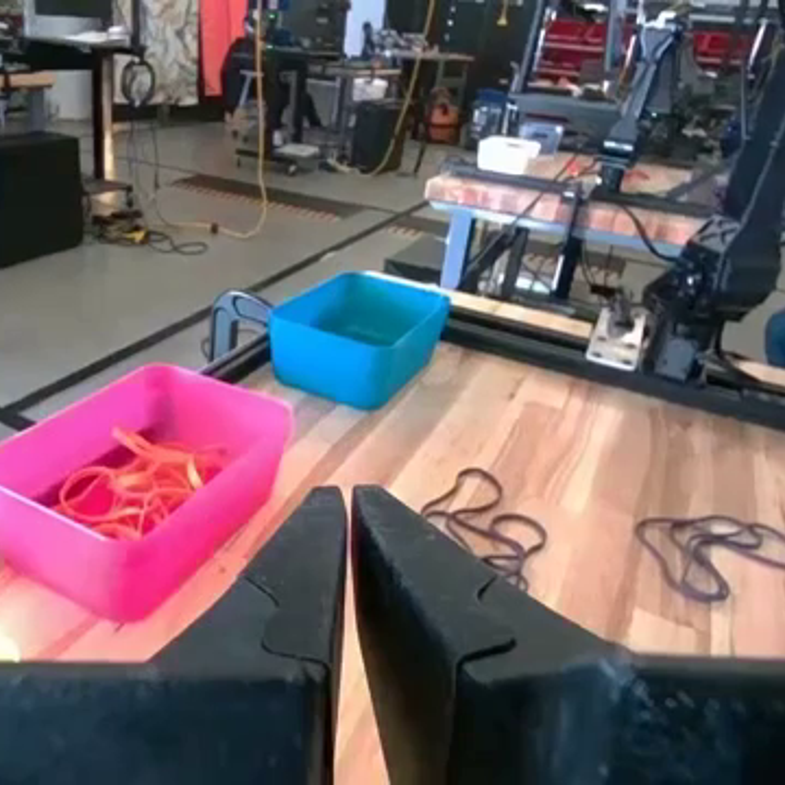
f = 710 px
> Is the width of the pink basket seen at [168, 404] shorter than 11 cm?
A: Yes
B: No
B
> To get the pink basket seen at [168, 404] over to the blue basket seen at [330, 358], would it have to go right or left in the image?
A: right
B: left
A
